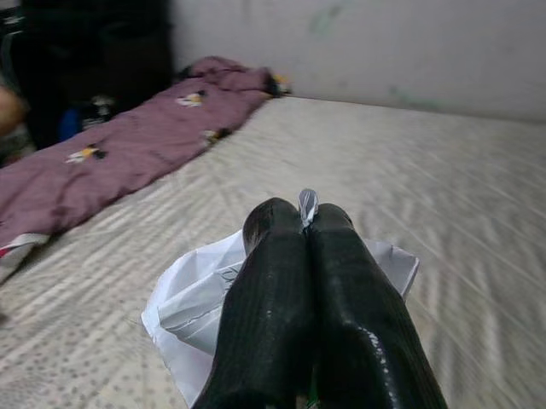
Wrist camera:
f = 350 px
1. The crumpled white paper at pixel <192, 320> is how far from the camera? Roughly is fine.
About 9 centimeters.
2. How much is the distance from the crumpled white paper at pixel <192, 320> to the spot at <526, 68>? Roughly is fine.
About 125 centimeters.
3. For this image, determine the depth of the spot at <170, 128>. Roughly is fine.
About 104 centimeters.
4. What depth does the camera see the spot at <55, 234> at? Roughly is fine.
About 66 centimeters.
5. I'd like the distance from the camera to the spot at <38, 335>. Roughly is fine.
About 47 centimeters.
6. From where this photo was taken, how far away is the spot at <528, 249>? Roughly is fine.
About 58 centimeters.
7. Checking: how far is the spot at <42, 355> from my camera right now? Roughly is fine.
About 45 centimeters.
8. Between the spot at <170, 128> and the spot at <55, 234>, what's the distance? Roughly is fine.
About 49 centimeters.
